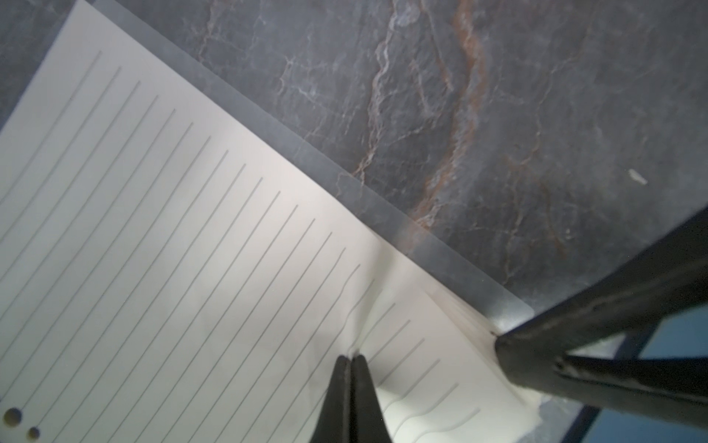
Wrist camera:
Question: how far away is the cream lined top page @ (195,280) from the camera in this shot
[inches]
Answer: 3.8 in

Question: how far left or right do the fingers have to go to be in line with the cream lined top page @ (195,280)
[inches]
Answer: 2.4 in left

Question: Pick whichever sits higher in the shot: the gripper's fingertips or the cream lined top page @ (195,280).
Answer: the cream lined top page @ (195,280)

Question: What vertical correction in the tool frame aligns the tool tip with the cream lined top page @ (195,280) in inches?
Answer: 1.0 in up

